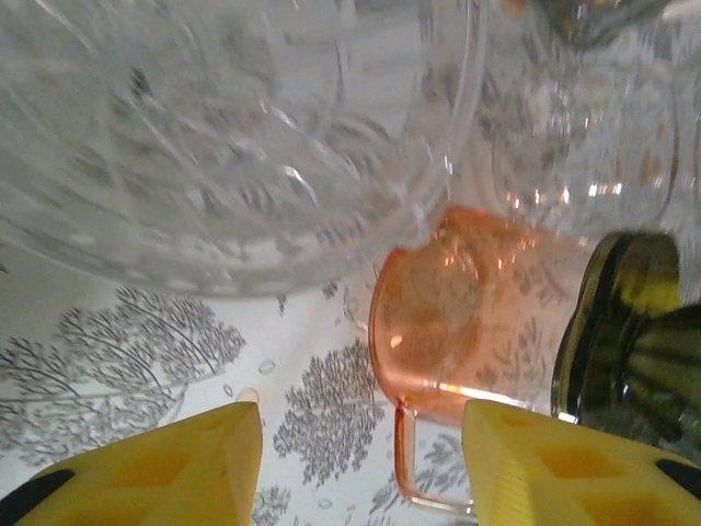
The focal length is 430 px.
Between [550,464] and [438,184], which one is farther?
[438,184]

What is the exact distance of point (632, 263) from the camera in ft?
0.45

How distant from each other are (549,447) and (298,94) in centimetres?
13.8

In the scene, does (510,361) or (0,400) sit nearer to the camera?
(0,400)

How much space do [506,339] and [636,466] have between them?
218mm

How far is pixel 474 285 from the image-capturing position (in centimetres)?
24.3

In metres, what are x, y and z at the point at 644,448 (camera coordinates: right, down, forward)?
(0.046, 0.029, 0.067)

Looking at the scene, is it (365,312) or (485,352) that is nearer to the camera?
(365,312)

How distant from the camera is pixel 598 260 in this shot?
0.13 metres

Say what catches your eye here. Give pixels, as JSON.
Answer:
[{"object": "large clear glass", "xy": [220, 144]}]

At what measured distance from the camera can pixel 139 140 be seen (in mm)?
125

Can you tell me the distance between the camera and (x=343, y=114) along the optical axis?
0.563ft

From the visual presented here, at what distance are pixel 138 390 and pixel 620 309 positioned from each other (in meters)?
0.15

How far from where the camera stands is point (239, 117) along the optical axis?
0.14m

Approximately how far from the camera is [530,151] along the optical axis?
267 millimetres

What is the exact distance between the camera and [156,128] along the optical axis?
12.7 cm

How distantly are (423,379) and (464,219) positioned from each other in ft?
0.29

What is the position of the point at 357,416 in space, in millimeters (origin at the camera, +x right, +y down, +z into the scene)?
(2, 70, 195)
